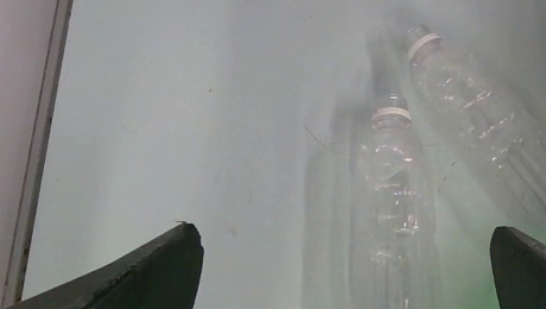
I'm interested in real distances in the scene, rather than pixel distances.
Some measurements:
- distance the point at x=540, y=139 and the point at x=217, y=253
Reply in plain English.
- Best guess: 28.5 centimeters.
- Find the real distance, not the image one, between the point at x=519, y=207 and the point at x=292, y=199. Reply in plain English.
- I get 18.6 centimeters.
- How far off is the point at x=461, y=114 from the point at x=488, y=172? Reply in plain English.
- roughly 5.4 centimeters
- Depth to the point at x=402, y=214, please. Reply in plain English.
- That's 39.6 centimeters.
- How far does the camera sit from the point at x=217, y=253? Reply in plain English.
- 42.1 centimeters or so.
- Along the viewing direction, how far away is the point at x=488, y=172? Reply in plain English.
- 40.1 centimeters, roughly.
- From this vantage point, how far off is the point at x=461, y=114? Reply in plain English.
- It's 41.3 centimeters away.
